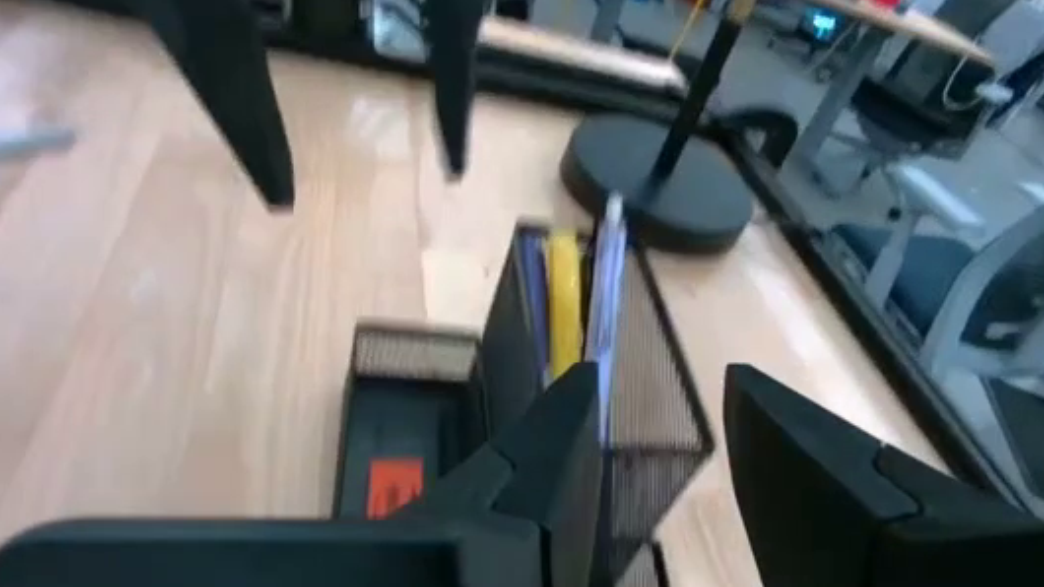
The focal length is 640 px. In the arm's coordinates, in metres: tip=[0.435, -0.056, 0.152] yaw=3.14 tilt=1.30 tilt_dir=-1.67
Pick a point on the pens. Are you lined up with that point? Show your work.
Pens: pixel (562, 306)
Where the gripper would land if lowered vertically: below the image
Offset right in the image ~ 0.000 m
Offset up in the image ~ 0.102 m
Image right, in the arm's axes = (cos(yaw), sin(yaw)) = (cos(3.14), sin(3.14)) = (-1.000, 0.002)
Image up, in the arm's axes = (-sin(yaw), cos(yaw)) = (-0.002, -1.000)
Move = offset right * image right + offset up * image up = 0.000 * (-1.000, 0.002) + 0.102 * (-0.002, -1.000) = (0.000, -0.102) m
Target = tip + move = (0.435, -0.056) + (0.000, -0.102) = (0.435, -0.158) m
Length of the move = sqrt(0.000**2 + (-0.102)**2) = 0.102 m
Lined up (within 0.02 m)? 0.102 >= 0.02, so no
